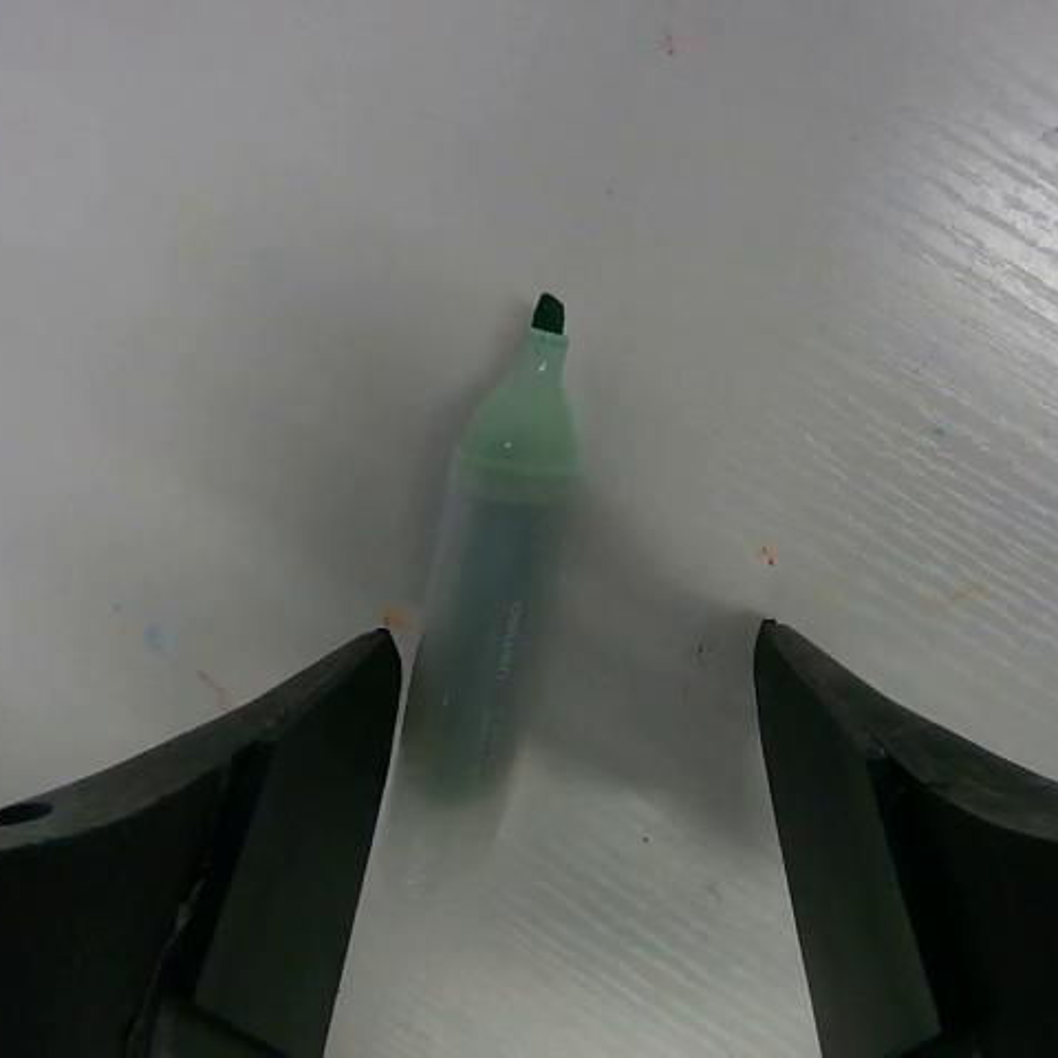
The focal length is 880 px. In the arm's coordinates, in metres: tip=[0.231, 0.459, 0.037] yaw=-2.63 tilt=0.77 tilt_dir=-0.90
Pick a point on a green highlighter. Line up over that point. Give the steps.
Green highlighter: pixel (492, 607)
Where the gripper would land: (580, 641)
Gap right in the image: about -0.014 m
Gap up in the image: about 0.007 m
Image right, in the arm's axes = (cos(yaw), sin(yaw)) = (cos(-2.63), sin(-2.63)) = (-0.872, -0.490)
Image up, in the arm's axes = (-sin(yaw), cos(yaw)) = (0.490, -0.872)
Move = gap right * image right + gap up * image up = -0.014 * (-0.872, -0.490) + 0.007 * (0.490, -0.872) = (0.016, 0.001) m
Target = tip + move = (0.231, 0.459) + (0.016, 0.001) = (0.247, 0.460) m
Distance to move = sqrt(0.016^2 + 0.001^2) = 0.016 m
Lined up already (within 0.02 m)? 0.016 < 0.02, so yes
